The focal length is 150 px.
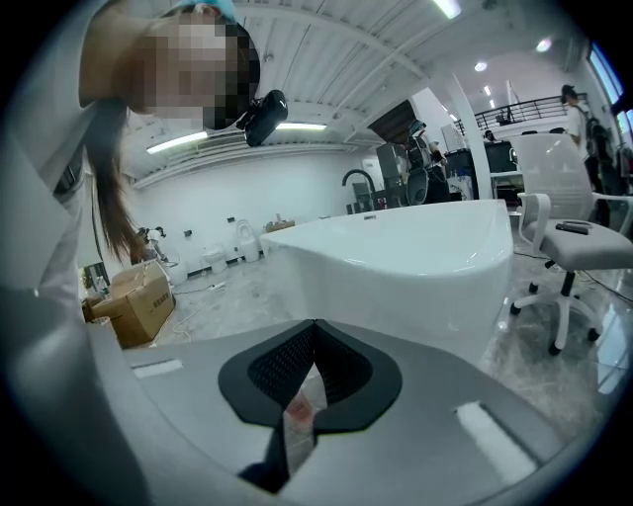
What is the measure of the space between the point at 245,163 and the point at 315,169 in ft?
6.25

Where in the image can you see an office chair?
(578, 247)

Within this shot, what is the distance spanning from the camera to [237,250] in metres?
3.39

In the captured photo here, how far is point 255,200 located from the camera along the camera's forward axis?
3.47 meters

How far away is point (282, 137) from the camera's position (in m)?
3.33

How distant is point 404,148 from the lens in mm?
2968

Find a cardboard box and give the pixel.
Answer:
(128, 295)

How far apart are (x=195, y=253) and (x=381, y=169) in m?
4.94

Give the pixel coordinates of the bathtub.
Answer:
[415,258]

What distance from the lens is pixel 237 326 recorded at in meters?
0.92

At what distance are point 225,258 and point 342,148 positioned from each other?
4431 millimetres

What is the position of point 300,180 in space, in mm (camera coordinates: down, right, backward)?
(-1857, -482, -3883)

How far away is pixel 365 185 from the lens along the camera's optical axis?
462.9 cm

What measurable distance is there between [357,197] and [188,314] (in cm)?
478.9

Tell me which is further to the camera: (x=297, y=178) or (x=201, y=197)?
(x=297, y=178)

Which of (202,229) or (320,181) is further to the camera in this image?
(320,181)

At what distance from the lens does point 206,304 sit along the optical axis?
4.386 feet

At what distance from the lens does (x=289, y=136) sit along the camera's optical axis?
10.958ft

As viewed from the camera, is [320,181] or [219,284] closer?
[219,284]

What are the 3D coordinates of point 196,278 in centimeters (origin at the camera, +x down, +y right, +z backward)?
(65.6, -261.1, -266.3)
